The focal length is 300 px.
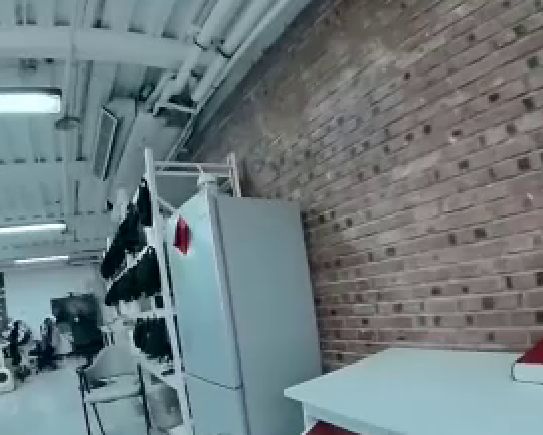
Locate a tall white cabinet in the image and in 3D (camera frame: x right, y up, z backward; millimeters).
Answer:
(250,317), at (-83, -415, -1229)

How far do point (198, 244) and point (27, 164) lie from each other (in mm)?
2896

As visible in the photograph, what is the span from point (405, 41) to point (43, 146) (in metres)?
3.233

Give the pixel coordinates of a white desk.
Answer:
(521, 419)

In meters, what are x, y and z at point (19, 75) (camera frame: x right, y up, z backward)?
(-1.770, 1.155, -1.766)

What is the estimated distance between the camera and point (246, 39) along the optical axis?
1723 mm

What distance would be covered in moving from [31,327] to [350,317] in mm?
5189

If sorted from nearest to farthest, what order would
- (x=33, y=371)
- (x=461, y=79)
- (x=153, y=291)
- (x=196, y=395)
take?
(x=461, y=79) < (x=196, y=395) < (x=153, y=291) < (x=33, y=371)

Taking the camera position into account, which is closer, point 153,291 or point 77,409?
point 153,291

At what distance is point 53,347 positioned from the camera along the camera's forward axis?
3.912 metres

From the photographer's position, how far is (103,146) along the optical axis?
8.522 ft

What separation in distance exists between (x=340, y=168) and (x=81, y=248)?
4.626m

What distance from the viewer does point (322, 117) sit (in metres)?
1.569

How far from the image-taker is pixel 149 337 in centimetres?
160.0

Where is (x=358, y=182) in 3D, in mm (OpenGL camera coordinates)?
(392, 163, -1397)

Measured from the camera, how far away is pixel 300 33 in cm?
167.9

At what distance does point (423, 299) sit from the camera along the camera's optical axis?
112.2cm

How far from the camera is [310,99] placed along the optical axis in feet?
5.348

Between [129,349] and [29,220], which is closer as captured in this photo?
[129,349]
